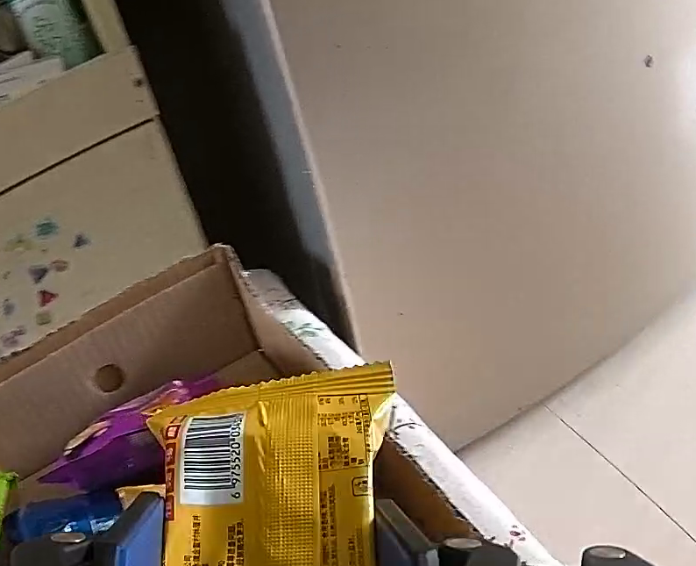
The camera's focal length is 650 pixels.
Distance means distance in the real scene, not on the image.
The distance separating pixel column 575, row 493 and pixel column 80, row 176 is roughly 54.7 cm.
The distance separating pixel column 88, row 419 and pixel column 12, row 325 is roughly 13.6 cm.
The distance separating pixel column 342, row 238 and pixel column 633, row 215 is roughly 34.7 cm.
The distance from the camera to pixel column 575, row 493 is 61.8 cm.
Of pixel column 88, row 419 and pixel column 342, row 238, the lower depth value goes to pixel column 88, row 419.
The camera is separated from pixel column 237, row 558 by 12.3 cm.
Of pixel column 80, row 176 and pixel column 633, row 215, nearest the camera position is pixel column 80, row 176.
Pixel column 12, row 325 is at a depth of 44.9 cm.
